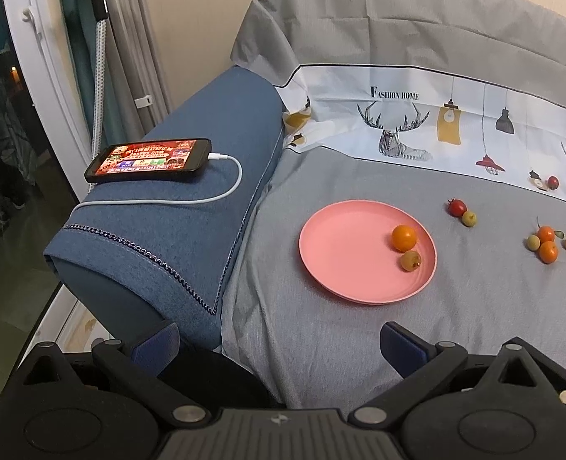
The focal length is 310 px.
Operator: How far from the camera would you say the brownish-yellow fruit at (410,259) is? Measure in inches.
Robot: 15.8 in
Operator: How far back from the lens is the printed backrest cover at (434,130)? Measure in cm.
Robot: 67.4 cm
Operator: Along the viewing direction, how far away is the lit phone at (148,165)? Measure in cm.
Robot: 33.9 cm
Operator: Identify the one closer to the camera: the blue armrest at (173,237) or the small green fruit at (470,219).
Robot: the blue armrest
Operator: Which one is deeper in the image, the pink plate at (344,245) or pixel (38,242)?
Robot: pixel (38,242)
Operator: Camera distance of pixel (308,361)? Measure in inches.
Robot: 12.9 in
